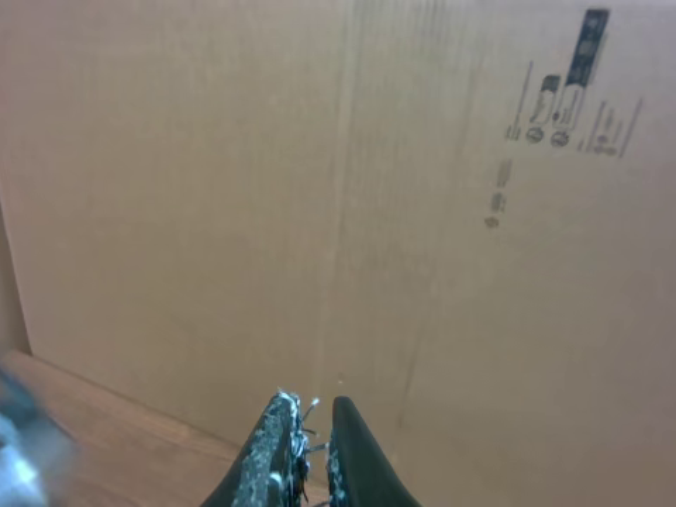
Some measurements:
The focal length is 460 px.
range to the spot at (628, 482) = 57 cm
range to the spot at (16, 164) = 78 cm
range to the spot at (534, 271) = 52 cm
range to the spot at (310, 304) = 65 cm
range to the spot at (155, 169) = 67 cm
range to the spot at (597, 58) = 42 cm
